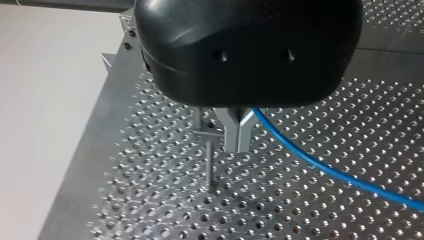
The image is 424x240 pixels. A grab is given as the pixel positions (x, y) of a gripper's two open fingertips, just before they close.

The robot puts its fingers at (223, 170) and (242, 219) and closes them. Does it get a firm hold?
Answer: No

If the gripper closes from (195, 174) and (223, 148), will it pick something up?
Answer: Yes

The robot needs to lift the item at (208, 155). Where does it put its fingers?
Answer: [[196, 161], [224, 161]]

